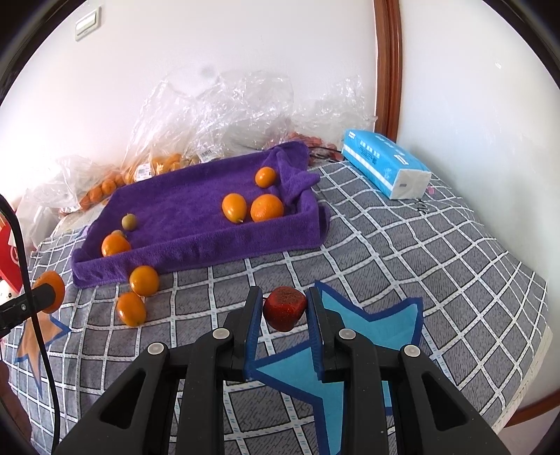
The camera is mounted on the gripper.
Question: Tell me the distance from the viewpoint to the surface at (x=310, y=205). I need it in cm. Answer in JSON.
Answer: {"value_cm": 24.0}

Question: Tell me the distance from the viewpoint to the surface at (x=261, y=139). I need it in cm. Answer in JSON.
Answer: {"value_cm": 39.5}

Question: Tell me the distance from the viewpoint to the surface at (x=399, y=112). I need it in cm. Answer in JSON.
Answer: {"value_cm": 47.8}

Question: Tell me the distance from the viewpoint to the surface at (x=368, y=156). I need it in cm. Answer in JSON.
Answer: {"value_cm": 31.6}

